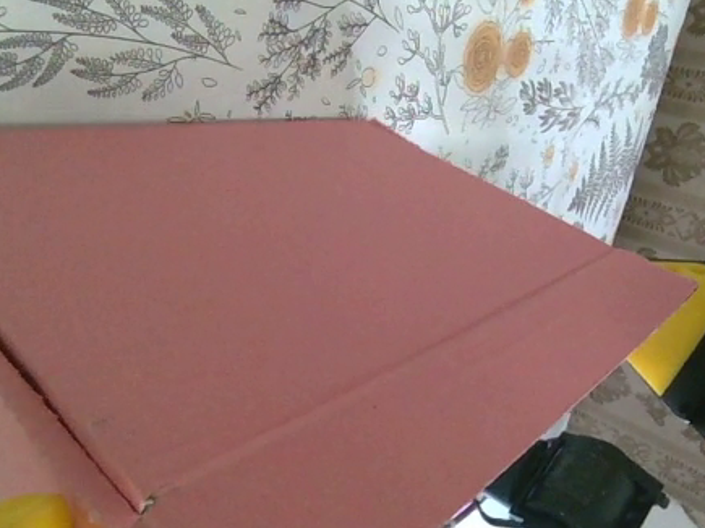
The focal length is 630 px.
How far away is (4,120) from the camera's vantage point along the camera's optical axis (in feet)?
0.604

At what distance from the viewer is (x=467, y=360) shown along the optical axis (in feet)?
0.461

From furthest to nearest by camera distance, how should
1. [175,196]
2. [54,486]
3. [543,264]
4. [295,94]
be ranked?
1. [295,94]
2. [543,264]
3. [175,196]
4. [54,486]

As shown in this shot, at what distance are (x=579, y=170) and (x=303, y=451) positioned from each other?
47.3 cm

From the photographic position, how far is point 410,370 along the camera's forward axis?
0.133 m

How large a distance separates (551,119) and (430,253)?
0.308 m

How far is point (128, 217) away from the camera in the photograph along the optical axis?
6.21 inches

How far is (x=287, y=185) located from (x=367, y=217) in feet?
0.092

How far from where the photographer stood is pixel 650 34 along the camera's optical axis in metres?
0.535

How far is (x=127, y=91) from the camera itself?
208mm

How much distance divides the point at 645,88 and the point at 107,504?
0.603 metres

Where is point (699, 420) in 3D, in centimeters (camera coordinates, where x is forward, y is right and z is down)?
(25.6, 14.6, 6.6)

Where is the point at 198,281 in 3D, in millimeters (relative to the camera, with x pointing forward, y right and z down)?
(141, -34, 4)

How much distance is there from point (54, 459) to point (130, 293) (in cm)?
4.3

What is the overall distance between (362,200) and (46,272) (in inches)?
4.00

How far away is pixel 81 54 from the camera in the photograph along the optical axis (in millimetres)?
193

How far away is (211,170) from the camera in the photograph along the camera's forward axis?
0.644 feet

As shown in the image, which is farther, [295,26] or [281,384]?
[295,26]

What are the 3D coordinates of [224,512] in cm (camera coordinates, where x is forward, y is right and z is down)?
(9.3, -1.9, 3.7)

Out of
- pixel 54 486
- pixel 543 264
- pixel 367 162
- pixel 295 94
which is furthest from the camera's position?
pixel 295 94

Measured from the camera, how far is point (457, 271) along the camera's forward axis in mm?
176

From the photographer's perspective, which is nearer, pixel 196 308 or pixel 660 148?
pixel 196 308

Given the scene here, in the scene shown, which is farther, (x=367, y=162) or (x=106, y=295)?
(x=367, y=162)
